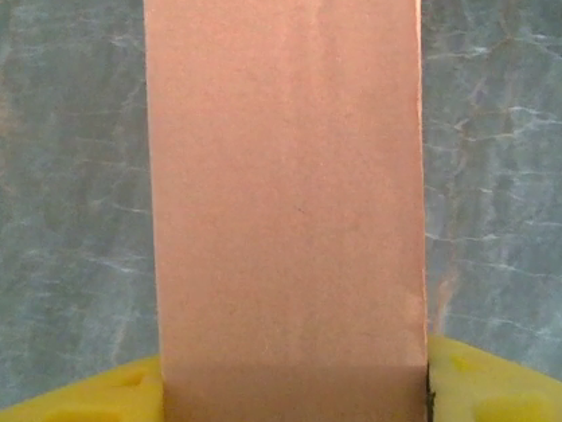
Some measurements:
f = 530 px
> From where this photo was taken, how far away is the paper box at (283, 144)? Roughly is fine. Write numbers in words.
Seventy-six millimetres.
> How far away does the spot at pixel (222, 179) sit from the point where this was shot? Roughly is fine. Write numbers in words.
Seventy-seven millimetres.
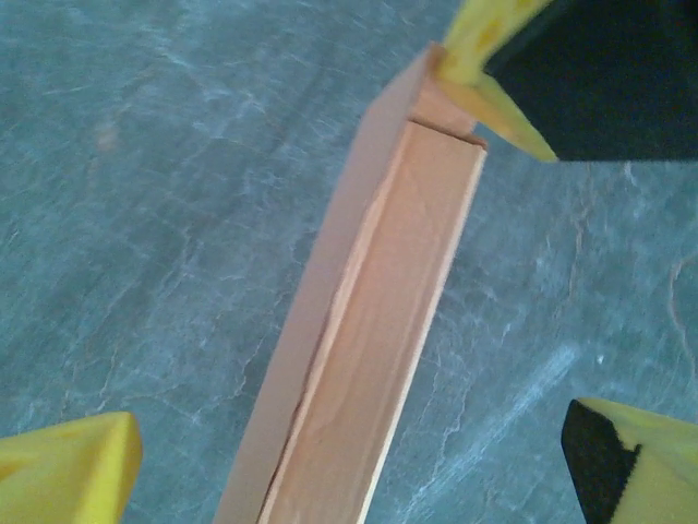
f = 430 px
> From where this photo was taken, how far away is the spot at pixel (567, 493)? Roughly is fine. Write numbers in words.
Two hundred thirty-one millimetres.
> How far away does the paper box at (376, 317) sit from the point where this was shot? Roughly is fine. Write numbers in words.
One hundred twenty-seven millimetres.
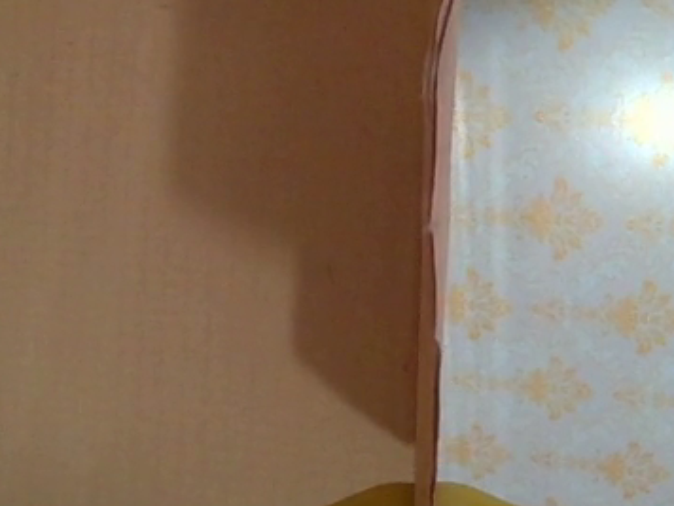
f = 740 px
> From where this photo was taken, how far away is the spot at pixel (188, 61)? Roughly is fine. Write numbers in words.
One hundred fifteen millimetres.
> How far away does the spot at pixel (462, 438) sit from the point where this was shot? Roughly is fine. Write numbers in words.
Six hundred five millimetres.
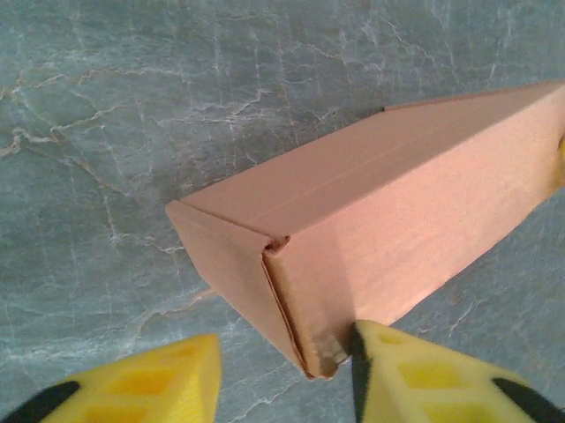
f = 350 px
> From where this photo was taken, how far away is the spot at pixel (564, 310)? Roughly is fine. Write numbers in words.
Four hundred thirty-one millimetres.
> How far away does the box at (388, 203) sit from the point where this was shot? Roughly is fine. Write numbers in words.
Ninety-three millimetres.
